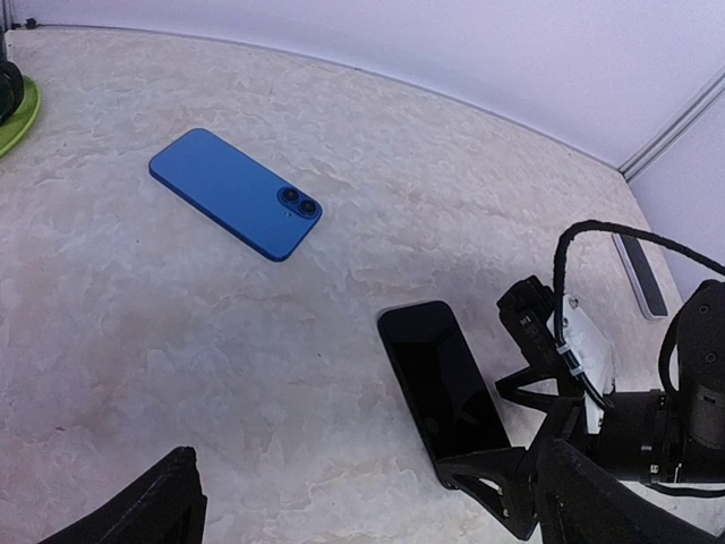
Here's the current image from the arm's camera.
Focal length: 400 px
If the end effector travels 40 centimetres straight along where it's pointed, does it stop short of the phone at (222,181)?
No

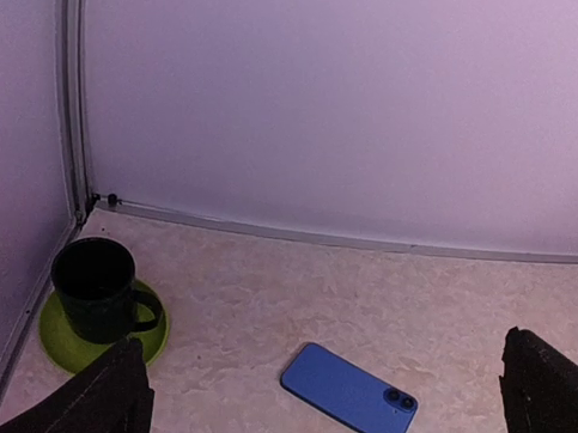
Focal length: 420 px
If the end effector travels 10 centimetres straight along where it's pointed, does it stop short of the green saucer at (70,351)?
Yes

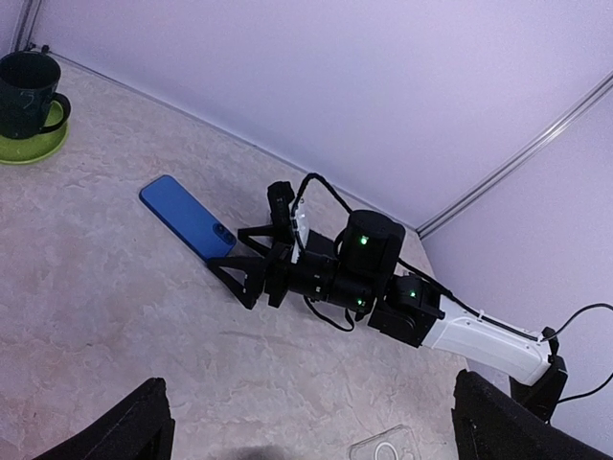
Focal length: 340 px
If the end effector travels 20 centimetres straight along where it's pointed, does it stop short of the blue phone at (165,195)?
Yes

